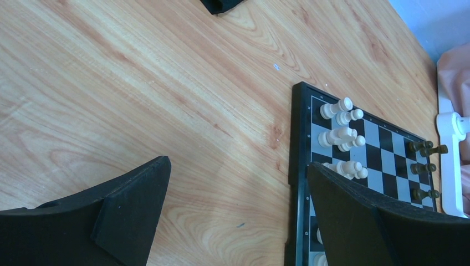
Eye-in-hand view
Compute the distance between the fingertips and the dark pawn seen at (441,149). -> 36.0 centimeters
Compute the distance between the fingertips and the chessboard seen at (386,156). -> 25.7 centimeters
